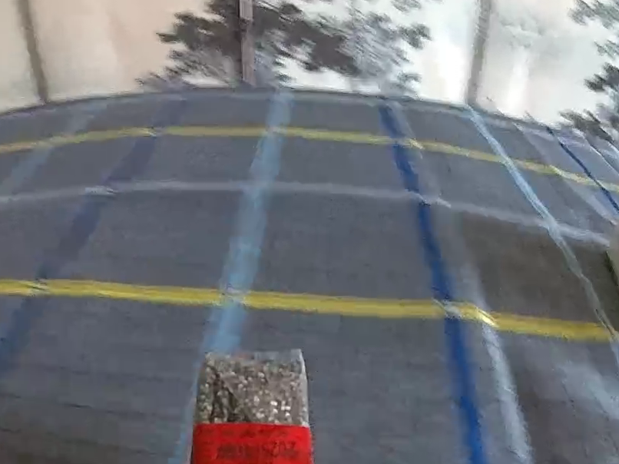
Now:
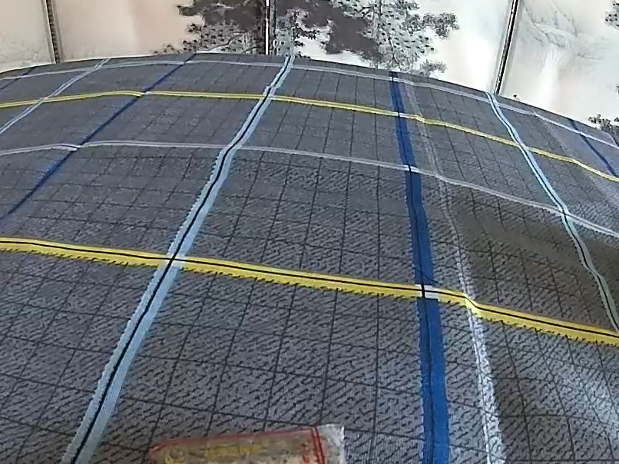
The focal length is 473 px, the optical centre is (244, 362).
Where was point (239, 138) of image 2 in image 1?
[259, 175]
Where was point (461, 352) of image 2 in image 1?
[481, 358]
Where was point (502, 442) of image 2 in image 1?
[523, 427]
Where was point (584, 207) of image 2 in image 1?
[567, 214]
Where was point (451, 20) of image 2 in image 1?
[423, 30]
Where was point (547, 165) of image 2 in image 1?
[531, 177]
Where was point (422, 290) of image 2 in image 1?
[442, 306]
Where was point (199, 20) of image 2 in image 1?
[180, 46]
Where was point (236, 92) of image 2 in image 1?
[245, 127]
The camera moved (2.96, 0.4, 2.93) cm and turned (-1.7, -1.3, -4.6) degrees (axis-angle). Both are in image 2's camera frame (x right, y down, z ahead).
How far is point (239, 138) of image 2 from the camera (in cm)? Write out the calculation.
Match in image 1: (259, 175)
Lens distortion: too large to triangulate
Depth by eye ≈ 27.2 cm
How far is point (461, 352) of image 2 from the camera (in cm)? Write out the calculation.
Match in image 1: (481, 358)
Lens distortion: too large to triangulate
Depth by eye ≈ 15.9 cm
